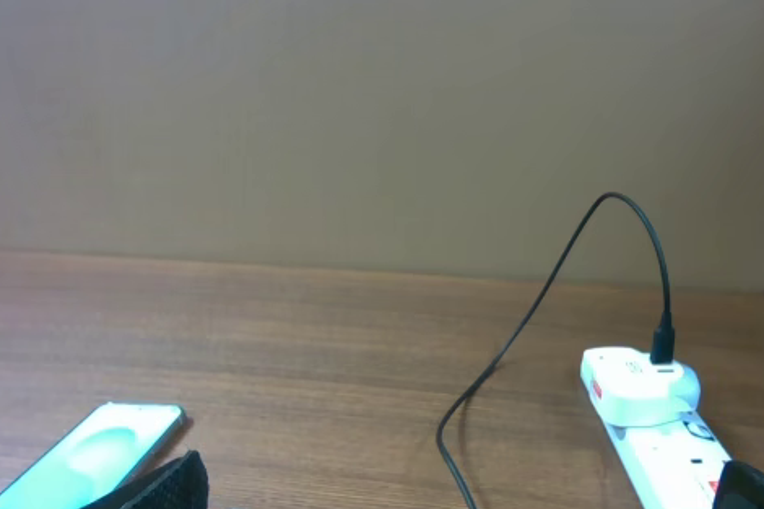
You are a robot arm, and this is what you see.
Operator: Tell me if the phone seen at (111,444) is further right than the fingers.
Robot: No
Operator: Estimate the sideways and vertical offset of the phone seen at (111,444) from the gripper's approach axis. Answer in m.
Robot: 0.239 to the left / 0.171 down
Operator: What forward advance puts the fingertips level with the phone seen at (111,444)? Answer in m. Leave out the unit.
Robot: 0.206
